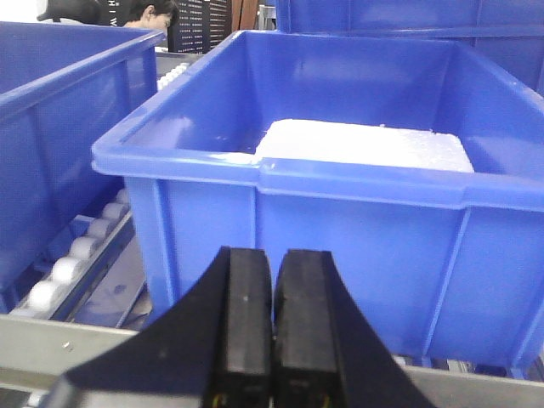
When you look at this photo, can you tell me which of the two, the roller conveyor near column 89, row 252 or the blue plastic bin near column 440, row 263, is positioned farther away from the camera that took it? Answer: the roller conveyor
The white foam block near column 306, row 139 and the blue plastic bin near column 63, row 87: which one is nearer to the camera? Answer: the blue plastic bin
